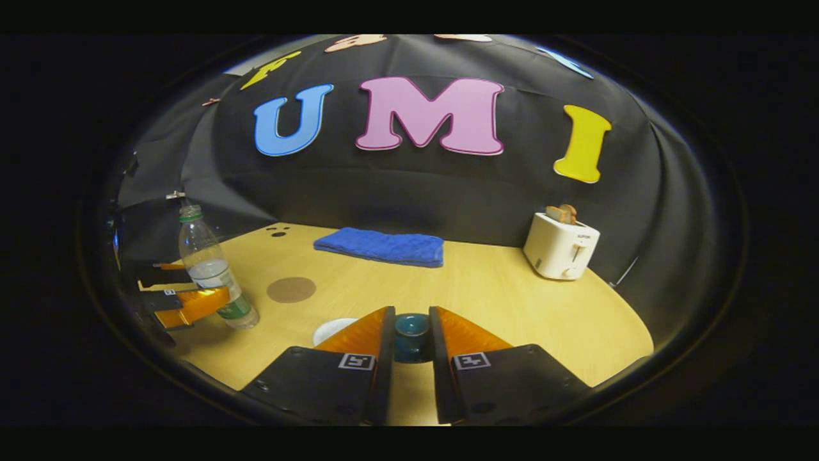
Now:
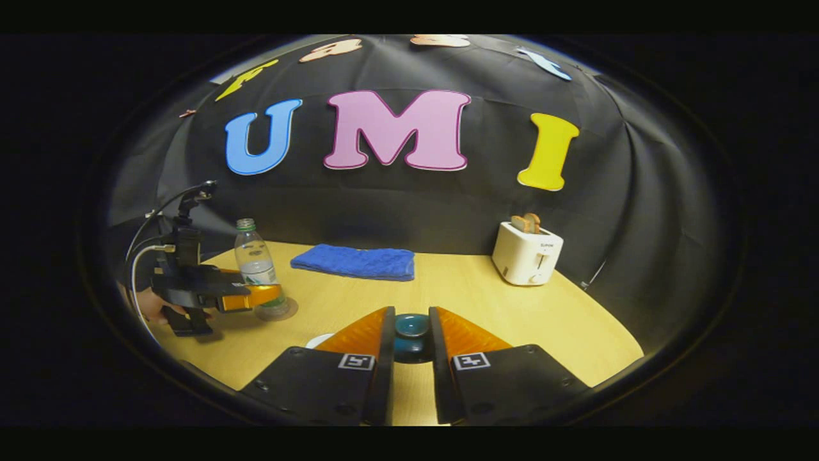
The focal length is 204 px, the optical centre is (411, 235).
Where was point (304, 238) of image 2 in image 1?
[331, 221]
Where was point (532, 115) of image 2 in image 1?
[565, 106]
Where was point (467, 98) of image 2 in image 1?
[500, 87]
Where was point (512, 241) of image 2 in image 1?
[548, 231]
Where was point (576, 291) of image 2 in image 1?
[605, 288]
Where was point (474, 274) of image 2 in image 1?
[504, 265]
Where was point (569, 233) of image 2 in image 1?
[604, 227]
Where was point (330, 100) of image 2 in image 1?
[362, 85]
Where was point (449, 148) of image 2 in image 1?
[485, 132]
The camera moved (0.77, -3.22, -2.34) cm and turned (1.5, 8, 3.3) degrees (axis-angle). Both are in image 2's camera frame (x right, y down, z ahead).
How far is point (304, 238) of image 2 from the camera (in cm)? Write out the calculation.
In image 1: (331, 221)
Lens distortion: too large to triangulate
Depth ≈ 66.3 cm
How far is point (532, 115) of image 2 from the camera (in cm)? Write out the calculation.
In image 1: (565, 106)
Lens distortion: too large to triangulate
Depth ≈ 40.8 cm
